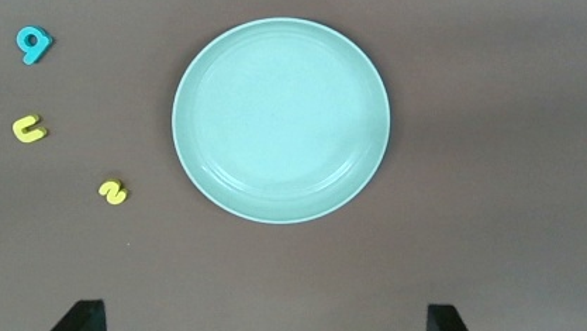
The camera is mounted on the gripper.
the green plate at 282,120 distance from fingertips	14.2 inches
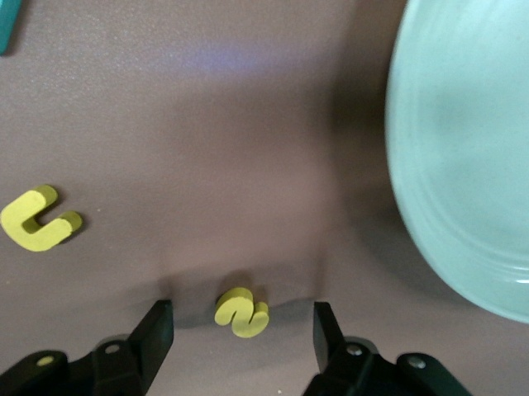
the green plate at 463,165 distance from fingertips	4.8 inches
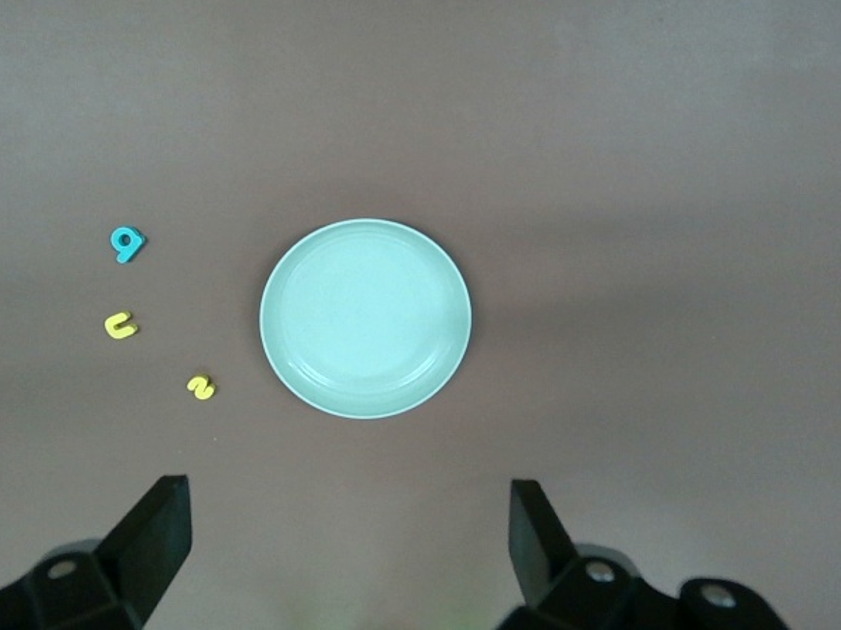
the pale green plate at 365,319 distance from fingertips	14.8 inches
